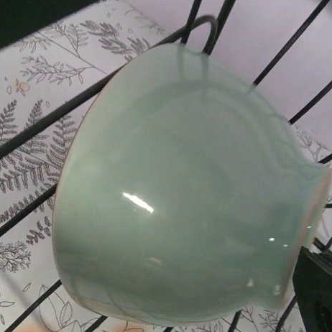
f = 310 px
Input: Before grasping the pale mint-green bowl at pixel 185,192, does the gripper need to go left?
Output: no
